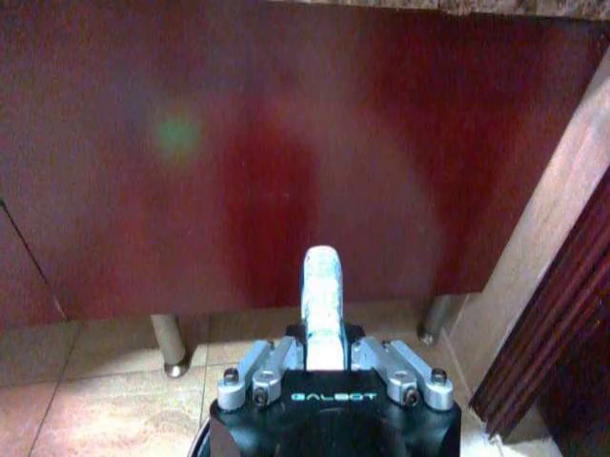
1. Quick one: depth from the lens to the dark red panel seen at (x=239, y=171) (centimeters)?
It's about 42.5 centimeters away.
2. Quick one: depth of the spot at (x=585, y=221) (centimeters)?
It's about 44.9 centimeters away.
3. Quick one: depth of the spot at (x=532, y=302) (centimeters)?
It's about 54.1 centimeters away.
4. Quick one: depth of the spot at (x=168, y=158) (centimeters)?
It's about 40.1 centimeters away.
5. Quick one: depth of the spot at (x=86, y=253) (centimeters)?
It's about 45.4 centimeters away.
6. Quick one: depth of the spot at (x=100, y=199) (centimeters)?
It's about 41.4 centimeters away.
